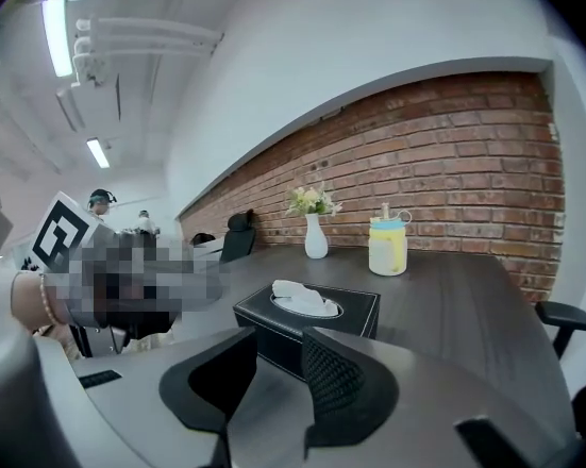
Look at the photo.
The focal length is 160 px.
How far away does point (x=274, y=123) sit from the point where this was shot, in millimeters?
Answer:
801
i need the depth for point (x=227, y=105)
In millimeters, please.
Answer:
1047
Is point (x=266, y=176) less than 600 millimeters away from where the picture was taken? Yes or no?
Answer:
No
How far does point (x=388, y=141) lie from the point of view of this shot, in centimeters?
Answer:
58.9
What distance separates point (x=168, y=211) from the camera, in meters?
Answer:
3.353
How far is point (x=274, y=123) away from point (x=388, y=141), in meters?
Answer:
0.583
